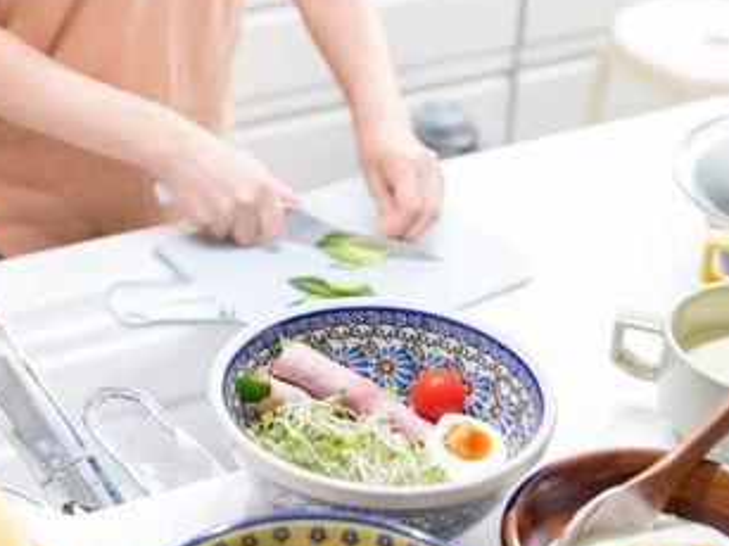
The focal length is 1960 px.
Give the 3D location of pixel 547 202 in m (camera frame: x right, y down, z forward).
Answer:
(0.17, -0.06, 1.81)

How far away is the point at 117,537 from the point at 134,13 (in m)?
0.77

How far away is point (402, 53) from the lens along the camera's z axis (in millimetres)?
3589

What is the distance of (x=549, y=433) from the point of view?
120 cm

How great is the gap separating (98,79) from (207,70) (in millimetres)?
142

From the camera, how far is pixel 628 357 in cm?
138

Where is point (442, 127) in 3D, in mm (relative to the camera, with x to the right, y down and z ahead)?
(110, -207, 2768)

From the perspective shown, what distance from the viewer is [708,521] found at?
1.19 metres

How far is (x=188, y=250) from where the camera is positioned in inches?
68.3

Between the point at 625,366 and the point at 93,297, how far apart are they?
508mm

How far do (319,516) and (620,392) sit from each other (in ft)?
1.25

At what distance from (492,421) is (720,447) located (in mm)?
146

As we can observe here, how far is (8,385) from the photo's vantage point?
1.30 m

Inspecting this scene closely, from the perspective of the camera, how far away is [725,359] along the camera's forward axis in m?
1.34

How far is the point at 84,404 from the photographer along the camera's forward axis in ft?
4.99

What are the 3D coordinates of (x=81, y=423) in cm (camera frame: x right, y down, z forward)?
(-20, 11, 141)

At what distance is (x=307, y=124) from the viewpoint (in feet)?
11.7
